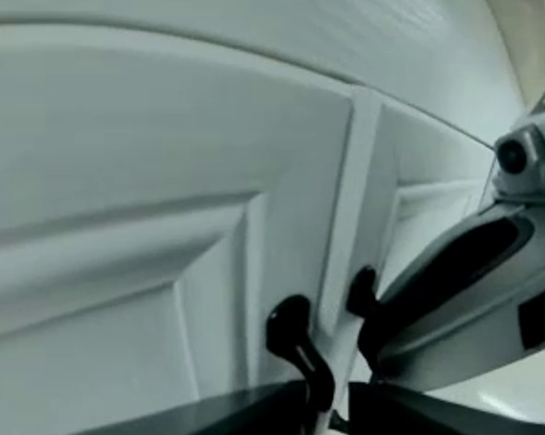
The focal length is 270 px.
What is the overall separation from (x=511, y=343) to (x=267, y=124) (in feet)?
0.34

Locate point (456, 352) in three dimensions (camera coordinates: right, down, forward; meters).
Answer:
(0.058, 0.043, 0.068)

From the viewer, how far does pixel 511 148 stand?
9.9cm

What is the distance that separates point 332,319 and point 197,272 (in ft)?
0.21

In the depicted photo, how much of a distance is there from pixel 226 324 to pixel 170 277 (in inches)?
1.07

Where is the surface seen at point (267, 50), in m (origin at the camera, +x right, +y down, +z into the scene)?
(-0.003, -0.048, 0.074)

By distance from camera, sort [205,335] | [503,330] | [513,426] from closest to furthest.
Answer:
[513,426] < [503,330] < [205,335]

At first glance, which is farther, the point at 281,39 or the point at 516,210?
the point at 516,210

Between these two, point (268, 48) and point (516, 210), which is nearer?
point (268, 48)

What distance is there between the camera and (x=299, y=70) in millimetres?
82

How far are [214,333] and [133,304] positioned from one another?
0.094 ft

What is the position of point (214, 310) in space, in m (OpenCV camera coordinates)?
(-0.020, 0.031, 0.091)

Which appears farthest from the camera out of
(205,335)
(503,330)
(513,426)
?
(205,335)

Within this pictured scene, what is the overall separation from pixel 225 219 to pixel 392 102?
87 millimetres

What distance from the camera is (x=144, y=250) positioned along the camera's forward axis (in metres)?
0.07

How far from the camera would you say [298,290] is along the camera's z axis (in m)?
0.10

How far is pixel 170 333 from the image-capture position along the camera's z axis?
0.09 m

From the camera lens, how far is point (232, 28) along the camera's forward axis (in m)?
0.07

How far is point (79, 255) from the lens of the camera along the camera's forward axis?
5.0cm

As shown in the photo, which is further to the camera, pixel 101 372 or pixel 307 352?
pixel 307 352

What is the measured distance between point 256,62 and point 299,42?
0.056ft

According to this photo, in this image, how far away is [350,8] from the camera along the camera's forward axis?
86mm

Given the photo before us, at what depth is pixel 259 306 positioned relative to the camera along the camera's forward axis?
0.10m
